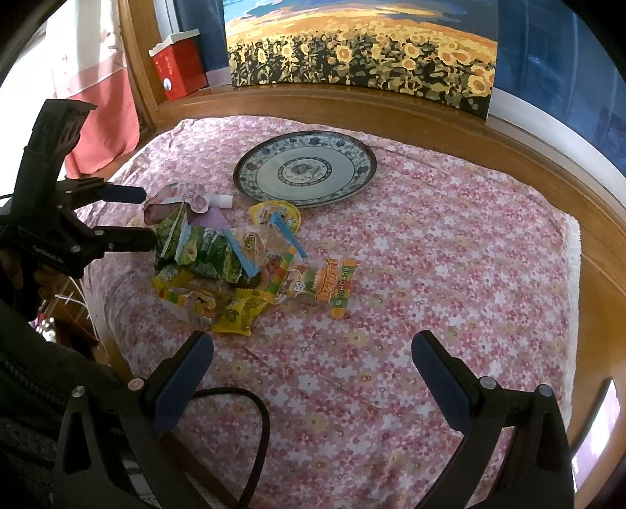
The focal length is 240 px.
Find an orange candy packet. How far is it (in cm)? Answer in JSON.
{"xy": [333, 286], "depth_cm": 17.7}
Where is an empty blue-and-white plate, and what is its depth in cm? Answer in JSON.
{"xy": [352, 176], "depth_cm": 27.4}
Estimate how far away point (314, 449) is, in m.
0.113
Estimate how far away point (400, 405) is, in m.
0.127
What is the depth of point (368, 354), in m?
0.153
